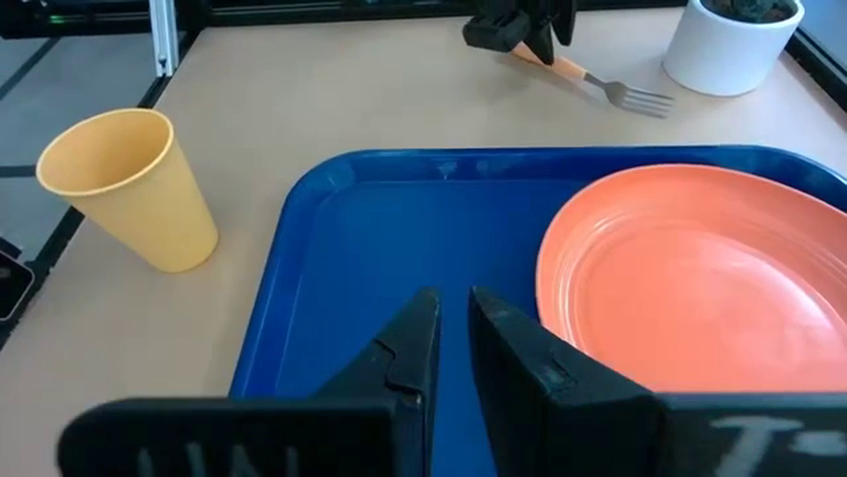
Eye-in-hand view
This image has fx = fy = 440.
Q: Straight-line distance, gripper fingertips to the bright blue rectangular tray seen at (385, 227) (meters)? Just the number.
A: 0.252
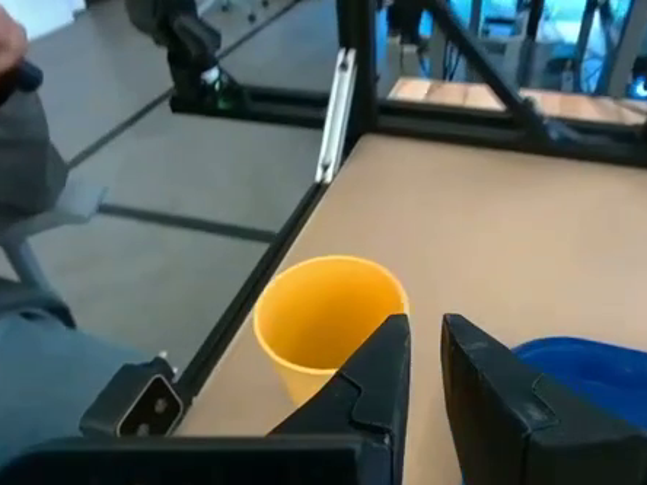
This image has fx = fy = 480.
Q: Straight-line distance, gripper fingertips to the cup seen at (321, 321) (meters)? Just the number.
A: 0.192
